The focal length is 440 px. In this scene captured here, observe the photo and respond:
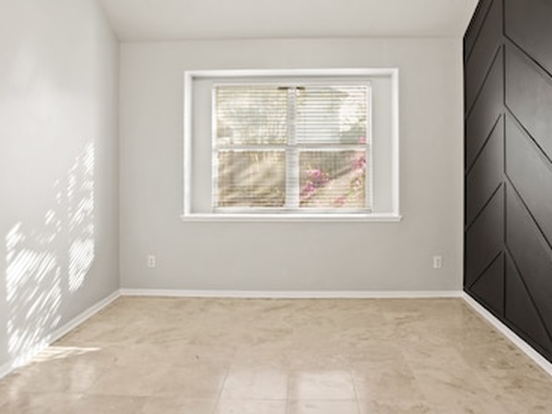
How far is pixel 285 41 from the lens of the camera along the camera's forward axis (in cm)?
419

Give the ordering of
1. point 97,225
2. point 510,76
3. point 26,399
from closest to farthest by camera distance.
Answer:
point 26,399, point 510,76, point 97,225

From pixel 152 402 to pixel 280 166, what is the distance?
272cm

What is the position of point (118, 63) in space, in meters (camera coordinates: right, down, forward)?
(-1.54, -1.41, 4.29)

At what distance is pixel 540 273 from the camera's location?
2754 mm

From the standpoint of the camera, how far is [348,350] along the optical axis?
3.09 meters

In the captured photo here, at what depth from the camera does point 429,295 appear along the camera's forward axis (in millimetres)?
4263

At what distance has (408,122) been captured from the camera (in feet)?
13.6

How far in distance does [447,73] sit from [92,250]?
12.0 feet

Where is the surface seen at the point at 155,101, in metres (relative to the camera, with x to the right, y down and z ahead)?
(-1.18, -1.05, 4.33)

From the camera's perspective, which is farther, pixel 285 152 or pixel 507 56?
pixel 285 152

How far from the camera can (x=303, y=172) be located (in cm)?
462

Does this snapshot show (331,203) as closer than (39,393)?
No

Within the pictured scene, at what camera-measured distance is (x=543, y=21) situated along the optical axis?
2568 millimetres

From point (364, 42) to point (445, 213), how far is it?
6.01 ft

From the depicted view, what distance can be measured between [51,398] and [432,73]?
12.8 feet

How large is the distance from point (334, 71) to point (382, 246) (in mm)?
1780

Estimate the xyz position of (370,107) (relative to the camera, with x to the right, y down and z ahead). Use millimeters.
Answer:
(989, -1037, 4449)

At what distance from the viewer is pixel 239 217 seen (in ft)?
14.4

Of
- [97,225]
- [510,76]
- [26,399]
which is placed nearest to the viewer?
[26,399]

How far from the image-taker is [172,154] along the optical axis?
4.37 meters

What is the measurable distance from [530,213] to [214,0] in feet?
10.1
